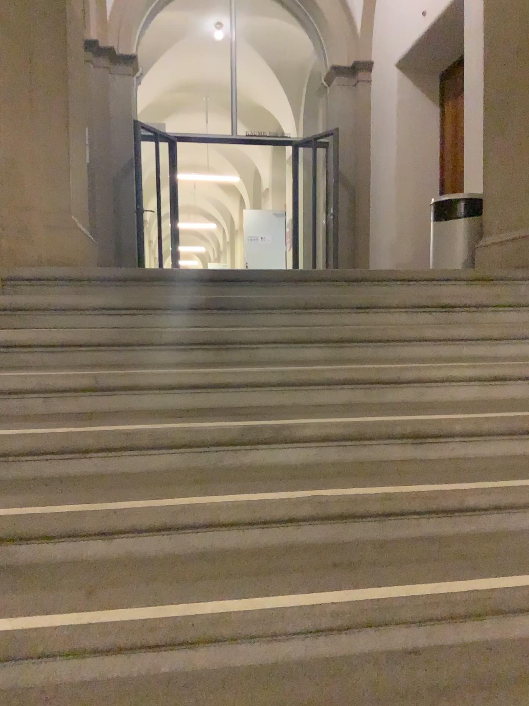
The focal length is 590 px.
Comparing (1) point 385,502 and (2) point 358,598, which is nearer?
(2) point 358,598

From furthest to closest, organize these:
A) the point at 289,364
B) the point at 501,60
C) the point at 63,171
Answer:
the point at 501,60 → the point at 63,171 → the point at 289,364

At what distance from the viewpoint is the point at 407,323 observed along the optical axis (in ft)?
9.55

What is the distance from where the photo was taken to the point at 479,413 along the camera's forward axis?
86.5 inches

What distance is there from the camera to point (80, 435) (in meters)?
2.00

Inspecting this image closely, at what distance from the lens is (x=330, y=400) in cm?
229

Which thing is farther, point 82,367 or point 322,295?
point 322,295

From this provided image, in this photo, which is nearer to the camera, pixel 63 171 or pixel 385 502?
pixel 385 502

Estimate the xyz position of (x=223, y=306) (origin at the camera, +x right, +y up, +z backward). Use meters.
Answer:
(-0.20, 0.19, -2.91)

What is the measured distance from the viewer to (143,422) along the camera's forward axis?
212 centimetres

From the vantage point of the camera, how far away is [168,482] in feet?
5.99

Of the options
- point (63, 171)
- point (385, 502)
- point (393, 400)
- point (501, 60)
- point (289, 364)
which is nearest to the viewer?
point (385, 502)

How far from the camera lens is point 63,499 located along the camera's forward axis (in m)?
1.71

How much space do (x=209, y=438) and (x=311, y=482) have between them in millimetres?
421

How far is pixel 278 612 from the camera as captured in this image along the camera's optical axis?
1393 millimetres

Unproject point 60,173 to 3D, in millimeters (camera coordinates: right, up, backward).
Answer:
(-1138, 962, -3289)

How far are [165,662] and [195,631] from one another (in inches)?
3.9

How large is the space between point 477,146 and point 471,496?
325cm

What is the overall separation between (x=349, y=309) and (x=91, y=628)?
6.75 feet

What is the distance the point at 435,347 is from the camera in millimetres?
2680

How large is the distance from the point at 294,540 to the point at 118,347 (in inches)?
48.9

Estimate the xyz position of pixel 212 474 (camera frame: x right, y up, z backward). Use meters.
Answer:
(-0.16, -0.42, -1.89)

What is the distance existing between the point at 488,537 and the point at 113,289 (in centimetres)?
202
